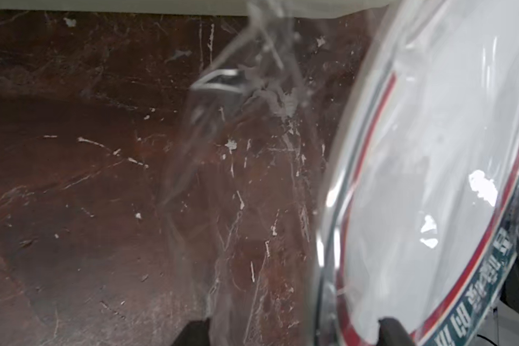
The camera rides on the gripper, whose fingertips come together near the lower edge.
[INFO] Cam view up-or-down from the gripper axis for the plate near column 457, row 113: Up
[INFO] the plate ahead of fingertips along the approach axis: 47 mm
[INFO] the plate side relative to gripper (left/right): Right
